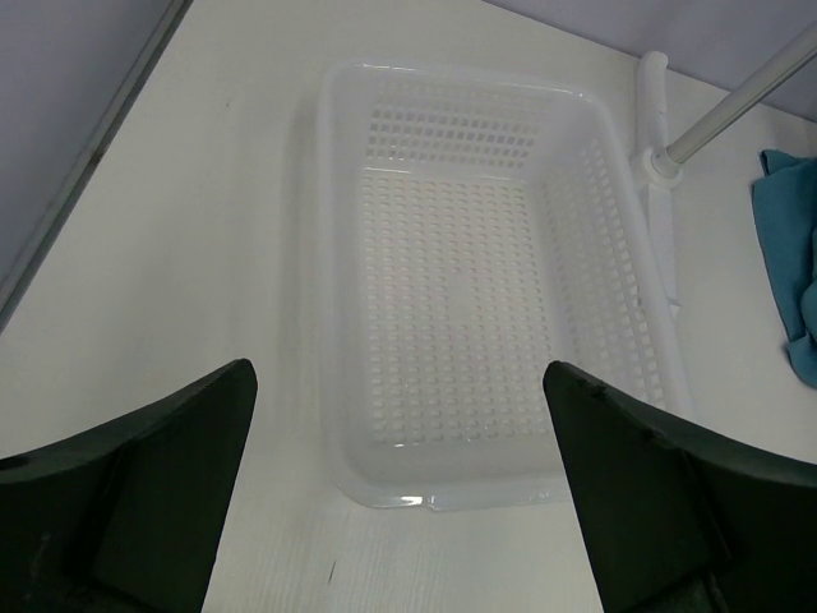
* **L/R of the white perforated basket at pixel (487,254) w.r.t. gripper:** right
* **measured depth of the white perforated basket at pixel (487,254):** 482 mm
